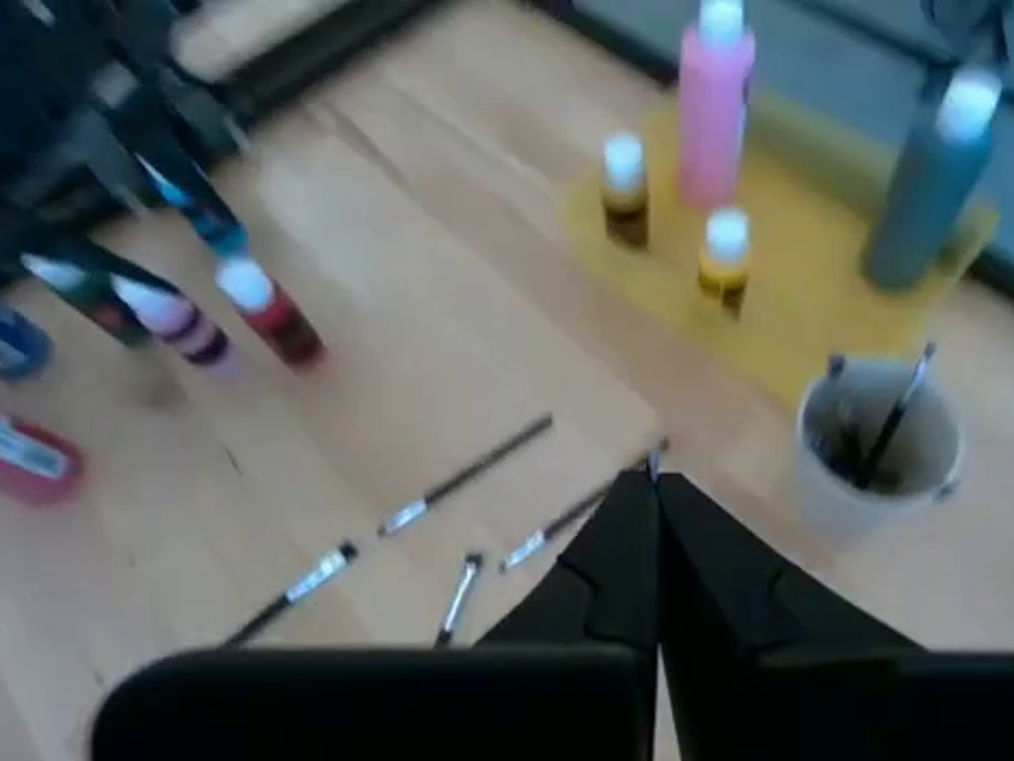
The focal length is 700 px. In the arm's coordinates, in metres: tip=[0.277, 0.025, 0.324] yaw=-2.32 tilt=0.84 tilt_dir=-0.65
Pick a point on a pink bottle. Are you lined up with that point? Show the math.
Pink bottle: pixel (716, 42)
Where the gripper would land if it went straight down: (670, 683)
Offset right in the image: about 0.049 m
Offset up in the image: about 0.369 m
Image right, in the arm's axes = (cos(yaw), sin(yaw)) = (cos(-2.32), sin(-2.32)) = (-0.681, -0.732)
Image up, in the arm's axes = (-sin(yaw), cos(yaw)) = (0.732, -0.681)
Move = offset right * image right + offset up * image up = 0.049 * (-0.681, -0.732) + 0.369 * (0.732, -0.681) = (0.237, -0.287) m
New position = tip + move = (0.277, 0.025) + (0.237, -0.287) = (0.514, -0.262) m
Distance to move = sqrt(0.237^2 + (-0.287)^2) = 0.372 m
Lined up (within 0.02 m)? 0.372 >= 0.02, so no
